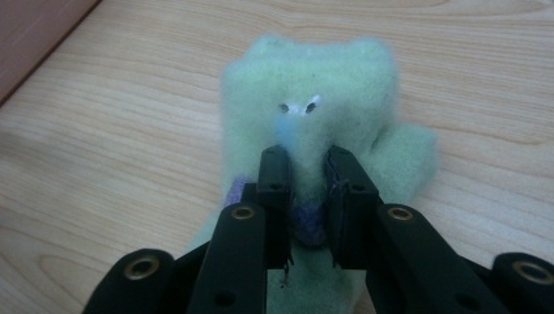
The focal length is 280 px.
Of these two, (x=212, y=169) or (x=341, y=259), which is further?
(x=212, y=169)

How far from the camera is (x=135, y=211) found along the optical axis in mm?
143

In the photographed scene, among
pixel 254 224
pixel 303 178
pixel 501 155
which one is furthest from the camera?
pixel 501 155

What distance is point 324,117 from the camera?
8.5cm

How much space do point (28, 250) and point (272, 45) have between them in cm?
15.7

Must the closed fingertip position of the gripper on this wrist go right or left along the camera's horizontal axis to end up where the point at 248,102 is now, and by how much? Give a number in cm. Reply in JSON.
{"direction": "left", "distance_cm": 1.8}

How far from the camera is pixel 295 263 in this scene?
0.281 ft

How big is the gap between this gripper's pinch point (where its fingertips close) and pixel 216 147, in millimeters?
59

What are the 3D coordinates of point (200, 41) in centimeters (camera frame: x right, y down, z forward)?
(-5.1, -7.9, 19.2)

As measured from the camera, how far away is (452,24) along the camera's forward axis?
0.166 meters

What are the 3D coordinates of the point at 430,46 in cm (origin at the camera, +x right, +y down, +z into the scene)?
(8.9, -6.4, 16.2)

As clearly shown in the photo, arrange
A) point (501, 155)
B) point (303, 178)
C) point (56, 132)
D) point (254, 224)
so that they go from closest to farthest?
point (254, 224), point (303, 178), point (501, 155), point (56, 132)

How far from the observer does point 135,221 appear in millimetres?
140

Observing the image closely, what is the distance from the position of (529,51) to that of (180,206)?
0.654ft

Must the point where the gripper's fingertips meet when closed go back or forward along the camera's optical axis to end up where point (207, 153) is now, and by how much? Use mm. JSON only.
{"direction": "forward", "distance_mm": 39}

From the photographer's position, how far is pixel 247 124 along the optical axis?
0.094m

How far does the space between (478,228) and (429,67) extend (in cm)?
8.8

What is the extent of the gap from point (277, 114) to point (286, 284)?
0.169 feet

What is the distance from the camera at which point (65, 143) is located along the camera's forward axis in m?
0.170

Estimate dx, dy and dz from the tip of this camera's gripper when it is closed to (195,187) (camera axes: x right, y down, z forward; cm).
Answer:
(-5.0, 0.7, 3.1)

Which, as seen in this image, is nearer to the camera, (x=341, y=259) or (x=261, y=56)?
(x=341, y=259)

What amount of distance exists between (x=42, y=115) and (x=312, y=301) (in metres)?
0.204

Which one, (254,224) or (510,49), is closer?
(254,224)

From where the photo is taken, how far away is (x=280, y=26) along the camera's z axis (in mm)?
187

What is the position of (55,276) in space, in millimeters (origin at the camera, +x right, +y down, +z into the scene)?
(-105, 57, 134)

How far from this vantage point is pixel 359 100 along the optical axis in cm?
8.3

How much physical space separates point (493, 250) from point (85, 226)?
0.186 metres
